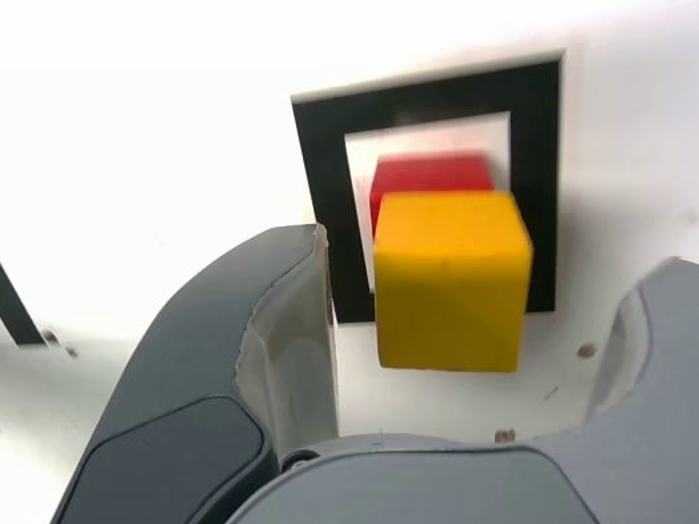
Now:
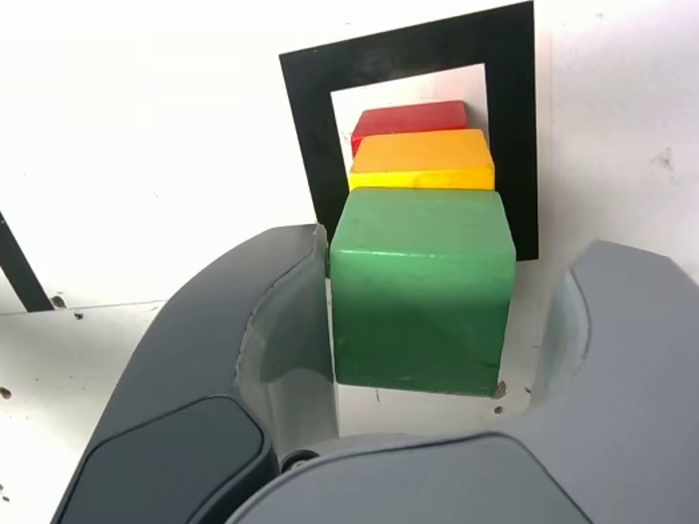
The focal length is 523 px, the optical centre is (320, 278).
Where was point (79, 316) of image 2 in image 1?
[72, 353]
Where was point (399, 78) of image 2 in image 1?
[417, 123]
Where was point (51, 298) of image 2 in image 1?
[42, 332]
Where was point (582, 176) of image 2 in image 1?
[603, 229]
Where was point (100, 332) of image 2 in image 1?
[94, 369]
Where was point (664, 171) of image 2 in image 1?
[689, 226]
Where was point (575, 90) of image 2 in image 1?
[601, 143]
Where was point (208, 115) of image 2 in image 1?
[214, 154]
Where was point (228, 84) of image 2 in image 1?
[236, 124]
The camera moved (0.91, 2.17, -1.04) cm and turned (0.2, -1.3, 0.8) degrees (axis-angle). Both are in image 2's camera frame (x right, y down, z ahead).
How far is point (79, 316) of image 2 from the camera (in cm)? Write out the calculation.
In image 1: (72, 353)
Lens distortion: small
Without the rotation = (72, 353) rotated by (-0.2, 1.3, -0.8) degrees = (87, 357)
Parallax in y = 357 - 316 = 41 px
Pixels from centre = 357 - 278 = 79 px
Depth = (focal length · move down - pixels from centre · move ahead) / parallax = (523 · 2.17 - 79 · (-1.04)) / 41 = (1134.91 - (-82.16)) / 41 = 1217.07 / 41 = 29.7 cm
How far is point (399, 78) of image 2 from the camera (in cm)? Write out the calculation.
In image 1: (417, 123)
Lens distortion: small
Without the rotation = (417, 123) rotated by (-0.2, 1.3, -0.8) degrees = (427, 123)
Parallax in y = 123 - 78 = 45 px
Pixels from centre = 123 - 278 = -155 px
Depth = (focal length · move down - pixels from centre · move ahead) / parallax = (523 · 2.17 - (-155) · (-1.04)) / 45 = (1134.91 - 161.2) / 45 = 973.71 / 45 = 21.6 cm
